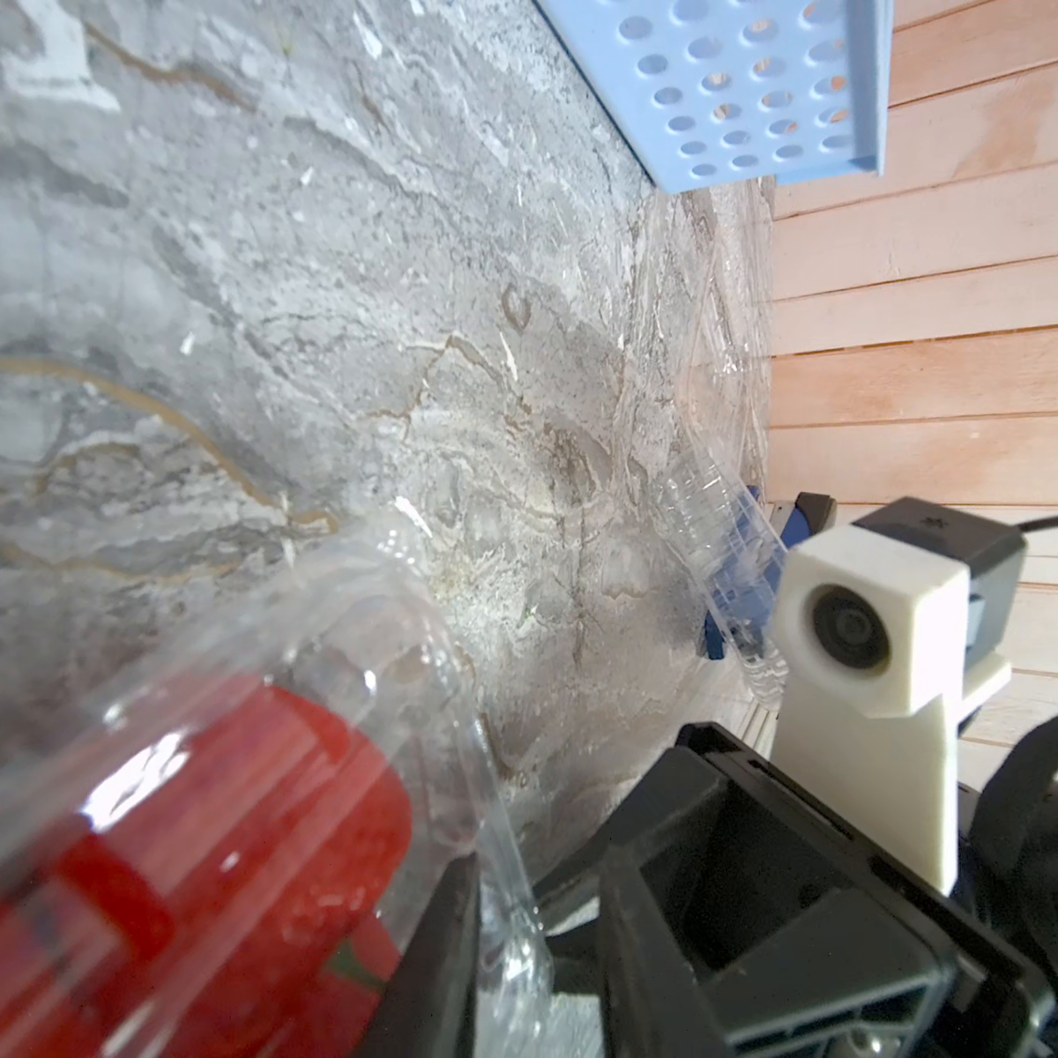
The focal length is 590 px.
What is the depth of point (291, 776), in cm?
8.5
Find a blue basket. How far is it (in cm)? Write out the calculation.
Location: (743, 90)
Opposite edges: (599, 96), (887, 96)
Span in pixels = 887 - 599 = 288 px
True span ≈ 8.5 cm
Depth = focal length * true span / span in pixels = 590 * 8.5 / 288 = 17.4 cm
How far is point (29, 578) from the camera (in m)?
0.071
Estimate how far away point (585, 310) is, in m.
0.196
